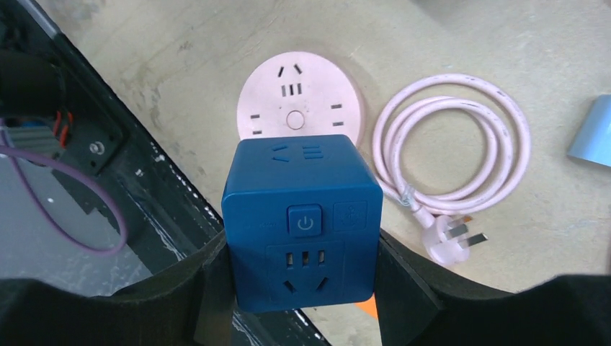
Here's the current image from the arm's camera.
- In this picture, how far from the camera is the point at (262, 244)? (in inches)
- 4.5in.
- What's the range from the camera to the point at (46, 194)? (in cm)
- 36.3cm.
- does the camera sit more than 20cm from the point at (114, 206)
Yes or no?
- Yes.
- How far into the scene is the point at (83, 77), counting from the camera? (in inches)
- 12.6in.
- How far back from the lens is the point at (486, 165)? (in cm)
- 23.2cm.
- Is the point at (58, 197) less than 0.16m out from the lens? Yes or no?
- No.
